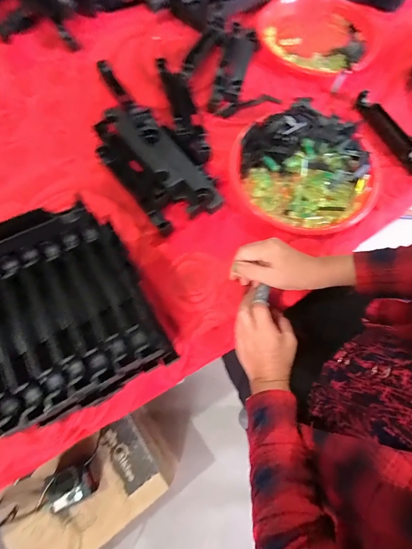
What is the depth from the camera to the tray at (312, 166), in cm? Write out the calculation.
Edge pixels: (228, 166), (375, 166)
Real size across the line of sight ≈ 25.2 cm
Size in the image = 375 − 228 = 147 px
Focal length ≈ 300 px
Depth = focal length × real size ÷ size in the image = 300 × 25.2 ÷ 147 = 51.4 cm
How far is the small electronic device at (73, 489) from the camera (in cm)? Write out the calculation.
Edge pixels: (46, 499), (91, 475)
Real size across the line of sight ≈ 10.2 cm
Size in the image = √((91 − 46)² + (499 − 475)²) = 51 px
Depth = focal length × real size ÷ size in the image = 300 × 10.2 ÷ 51 = 60.0 cm
